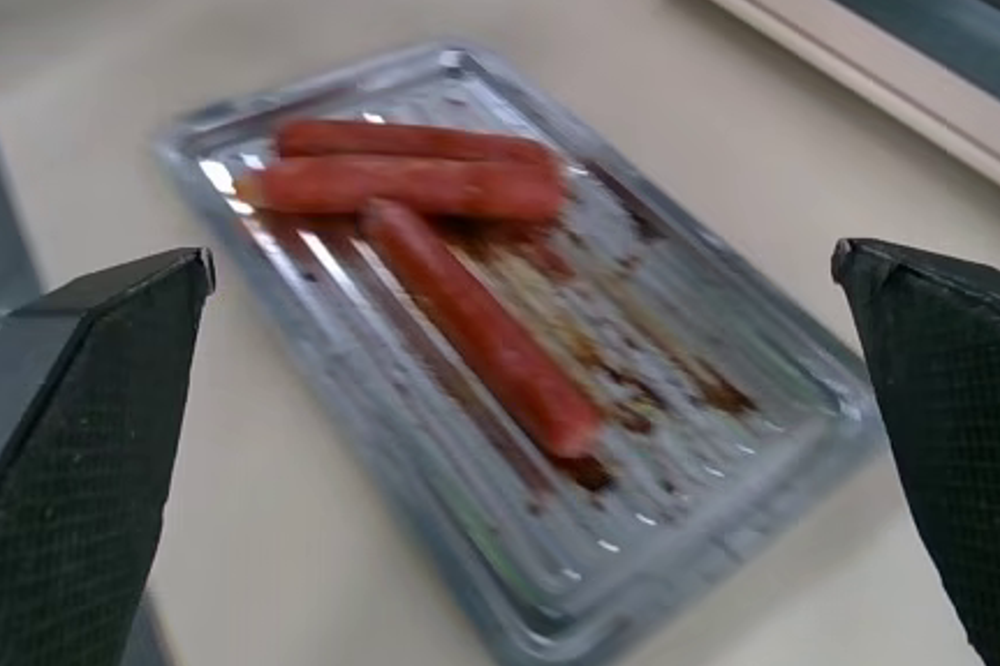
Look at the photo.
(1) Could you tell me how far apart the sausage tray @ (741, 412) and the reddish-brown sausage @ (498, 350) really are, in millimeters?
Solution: 77 mm
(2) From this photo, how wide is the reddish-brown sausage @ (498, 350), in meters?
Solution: 0.019 m
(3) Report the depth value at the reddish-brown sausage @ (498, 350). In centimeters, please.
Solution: 26.4 cm
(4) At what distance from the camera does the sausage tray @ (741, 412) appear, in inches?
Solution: 10.8 in
